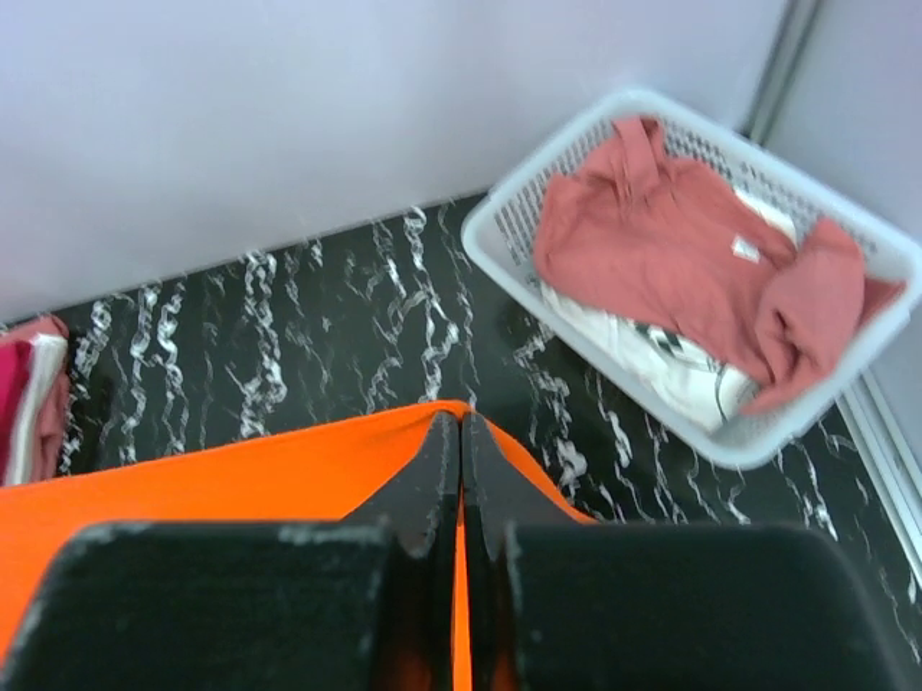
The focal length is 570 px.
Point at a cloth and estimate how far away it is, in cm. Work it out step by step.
Location: (644, 238)
Opposite edges: (572, 176), (841, 350)
Apparent span = √((841 - 572)² + (350 - 176)²) = 320 px
True span ≈ 29.9 cm
Distance = focal length × true span / apparent span = 570 × 29.9 / 320 = 53.3 cm
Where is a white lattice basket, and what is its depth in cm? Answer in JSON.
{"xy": [500, 226], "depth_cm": 59.0}
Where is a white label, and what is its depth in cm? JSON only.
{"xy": [744, 248], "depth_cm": 54.9}
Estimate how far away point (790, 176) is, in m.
0.518
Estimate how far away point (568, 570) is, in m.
0.033
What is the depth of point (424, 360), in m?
0.640
